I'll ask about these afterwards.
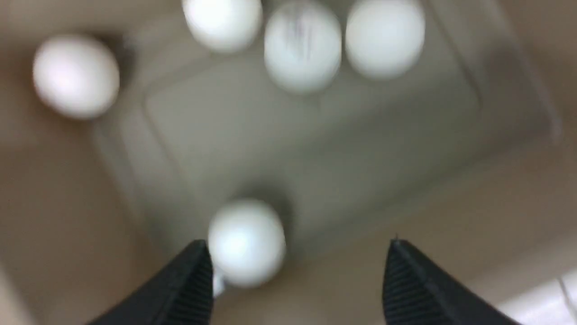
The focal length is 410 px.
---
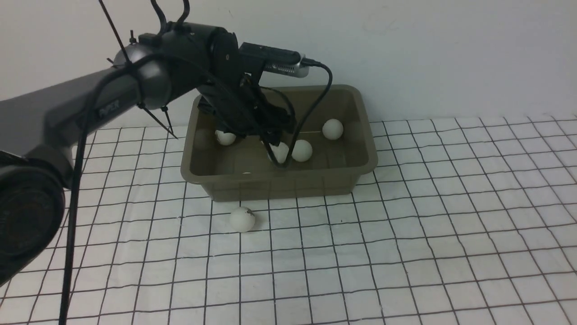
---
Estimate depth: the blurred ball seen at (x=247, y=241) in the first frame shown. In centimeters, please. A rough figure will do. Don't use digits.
nineteen centimetres
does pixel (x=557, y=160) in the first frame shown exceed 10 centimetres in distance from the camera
yes
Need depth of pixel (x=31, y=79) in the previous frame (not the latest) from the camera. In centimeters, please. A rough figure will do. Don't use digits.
nineteen centimetres
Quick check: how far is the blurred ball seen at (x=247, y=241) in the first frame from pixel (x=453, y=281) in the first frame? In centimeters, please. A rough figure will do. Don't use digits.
twelve centimetres
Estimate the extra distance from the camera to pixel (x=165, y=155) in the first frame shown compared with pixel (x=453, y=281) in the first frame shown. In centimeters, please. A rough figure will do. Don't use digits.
thirteen centimetres
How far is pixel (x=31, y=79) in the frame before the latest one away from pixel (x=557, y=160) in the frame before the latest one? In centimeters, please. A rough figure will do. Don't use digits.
twenty-six centimetres
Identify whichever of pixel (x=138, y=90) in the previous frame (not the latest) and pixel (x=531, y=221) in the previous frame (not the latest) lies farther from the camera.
pixel (x=138, y=90) in the previous frame (not the latest)
